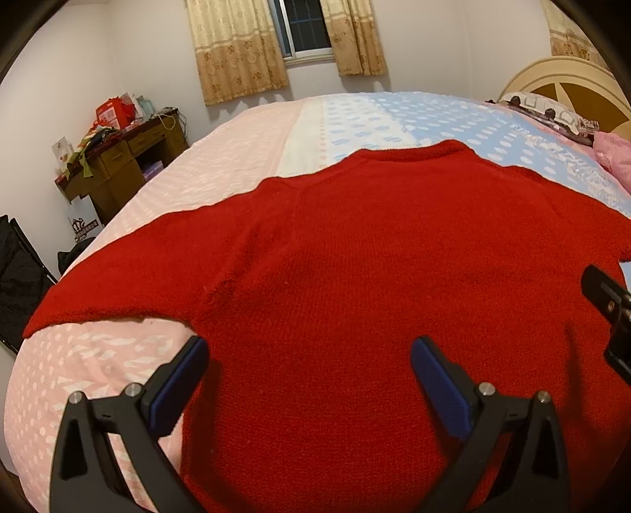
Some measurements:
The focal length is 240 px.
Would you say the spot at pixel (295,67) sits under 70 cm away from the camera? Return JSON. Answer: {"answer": false}
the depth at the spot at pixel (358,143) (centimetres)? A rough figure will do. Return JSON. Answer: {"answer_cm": 36}
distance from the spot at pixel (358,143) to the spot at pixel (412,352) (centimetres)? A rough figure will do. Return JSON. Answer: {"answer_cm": 36}
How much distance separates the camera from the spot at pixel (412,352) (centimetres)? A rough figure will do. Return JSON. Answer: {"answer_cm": 10}
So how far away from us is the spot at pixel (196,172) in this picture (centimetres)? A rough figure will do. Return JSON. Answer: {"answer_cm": 38}
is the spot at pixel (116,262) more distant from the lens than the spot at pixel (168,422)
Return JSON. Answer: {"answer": true}
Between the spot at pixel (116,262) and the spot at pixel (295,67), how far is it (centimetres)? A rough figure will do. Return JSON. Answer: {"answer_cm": 222}
